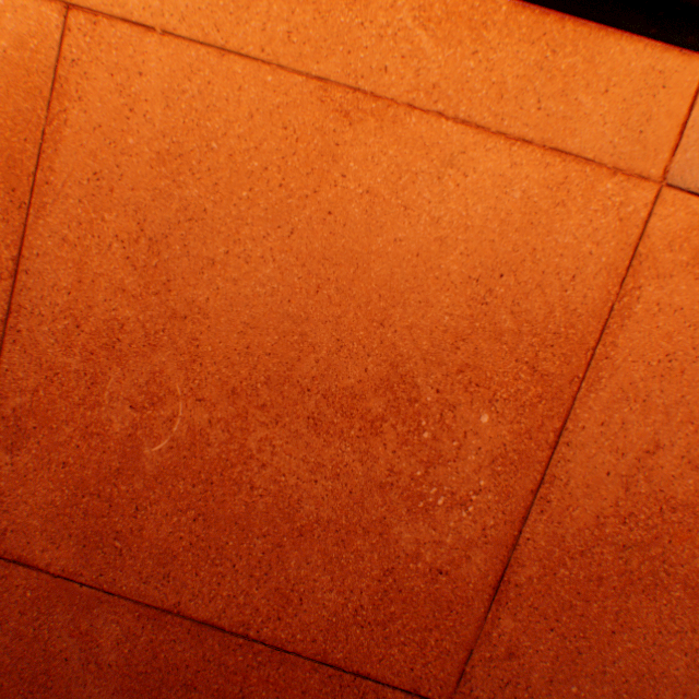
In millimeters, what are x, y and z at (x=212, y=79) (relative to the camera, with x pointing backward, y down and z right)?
(-850, -657, -333)

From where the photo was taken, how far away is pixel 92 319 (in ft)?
3.06

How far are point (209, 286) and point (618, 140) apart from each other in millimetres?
1048

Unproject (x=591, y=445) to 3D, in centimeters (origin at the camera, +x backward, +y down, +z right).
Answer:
(-90, 24, 62)

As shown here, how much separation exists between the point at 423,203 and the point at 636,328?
61 centimetres

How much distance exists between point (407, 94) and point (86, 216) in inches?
33.9

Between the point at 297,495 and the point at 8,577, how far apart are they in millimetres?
910

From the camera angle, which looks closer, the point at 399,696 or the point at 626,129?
the point at 626,129

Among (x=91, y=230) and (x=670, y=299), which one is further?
(x=91, y=230)

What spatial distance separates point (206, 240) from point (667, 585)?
4.95ft

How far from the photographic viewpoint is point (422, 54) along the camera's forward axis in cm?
82

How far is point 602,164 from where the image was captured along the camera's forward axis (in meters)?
0.82

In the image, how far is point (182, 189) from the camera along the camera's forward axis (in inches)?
34.7

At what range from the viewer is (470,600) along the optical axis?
0.96 m

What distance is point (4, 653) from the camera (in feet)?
3.48

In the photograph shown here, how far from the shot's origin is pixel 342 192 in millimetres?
862

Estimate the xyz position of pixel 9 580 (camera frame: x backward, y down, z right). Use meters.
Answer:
(-1.03, 0.68, -1.00)

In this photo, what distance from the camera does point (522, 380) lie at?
0.89 metres

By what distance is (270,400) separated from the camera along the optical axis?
0.93 meters

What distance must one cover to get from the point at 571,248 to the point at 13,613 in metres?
1.86

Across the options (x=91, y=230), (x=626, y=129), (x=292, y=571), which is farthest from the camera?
(x=292, y=571)

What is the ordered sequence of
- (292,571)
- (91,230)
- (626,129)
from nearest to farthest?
(626,129)
(91,230)
(292,571)
